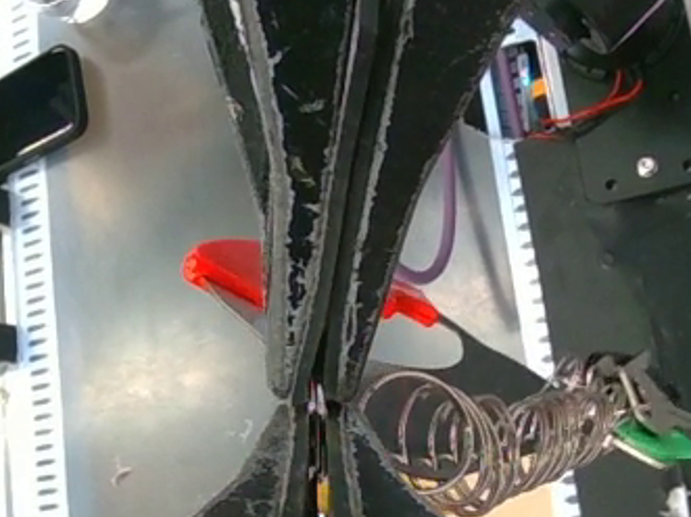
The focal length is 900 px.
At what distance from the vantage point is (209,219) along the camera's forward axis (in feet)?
2.00

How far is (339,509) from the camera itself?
98 mm

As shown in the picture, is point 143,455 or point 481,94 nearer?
point 481,94

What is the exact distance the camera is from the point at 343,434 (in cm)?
12.6

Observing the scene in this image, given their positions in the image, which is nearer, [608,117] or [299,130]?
[299,130]

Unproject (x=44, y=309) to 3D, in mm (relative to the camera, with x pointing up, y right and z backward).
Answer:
(-38, -222, -661)

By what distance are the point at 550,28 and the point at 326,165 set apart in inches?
13.35

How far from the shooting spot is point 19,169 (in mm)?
694

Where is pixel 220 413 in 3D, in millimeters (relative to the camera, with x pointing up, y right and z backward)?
(-101, -81, -578)

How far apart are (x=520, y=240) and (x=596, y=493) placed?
0.14 meters

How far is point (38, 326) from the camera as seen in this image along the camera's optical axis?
660 mm

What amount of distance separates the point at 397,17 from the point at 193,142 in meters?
0.54

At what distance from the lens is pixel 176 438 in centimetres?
58.9

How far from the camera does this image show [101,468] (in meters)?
0.61

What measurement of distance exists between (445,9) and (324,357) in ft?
0.17

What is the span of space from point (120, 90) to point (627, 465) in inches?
17.24

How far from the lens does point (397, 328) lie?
538 millimetres

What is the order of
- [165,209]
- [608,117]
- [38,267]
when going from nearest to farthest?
1. [608,117]
2. [165,209]
3. [38,267]

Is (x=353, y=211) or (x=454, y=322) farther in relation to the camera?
(x=454, y=322)

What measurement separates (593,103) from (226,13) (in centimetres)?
39.1

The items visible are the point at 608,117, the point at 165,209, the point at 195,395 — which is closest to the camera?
the point at 608,117

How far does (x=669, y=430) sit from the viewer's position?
451 millimetres

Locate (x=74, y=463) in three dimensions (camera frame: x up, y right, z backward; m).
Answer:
(-0.145, -0.191, -0.623)
